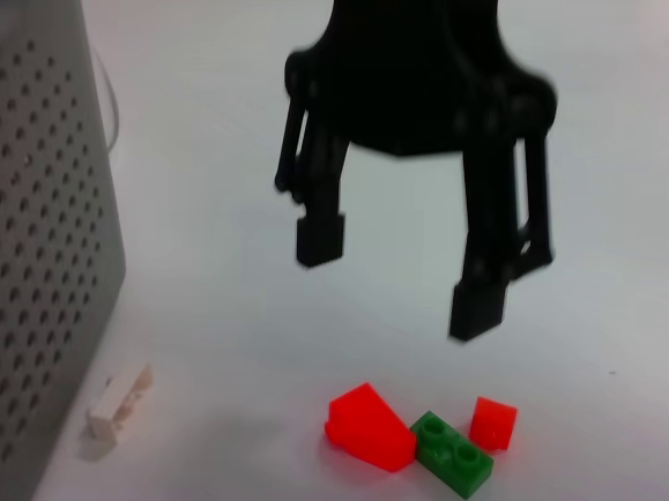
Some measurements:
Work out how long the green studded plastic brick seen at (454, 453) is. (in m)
0.03 m

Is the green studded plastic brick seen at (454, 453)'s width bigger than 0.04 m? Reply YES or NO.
NO

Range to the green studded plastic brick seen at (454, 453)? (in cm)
26 cm

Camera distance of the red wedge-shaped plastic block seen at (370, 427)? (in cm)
27 cm

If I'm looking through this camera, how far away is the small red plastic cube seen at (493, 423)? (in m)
0.27 m

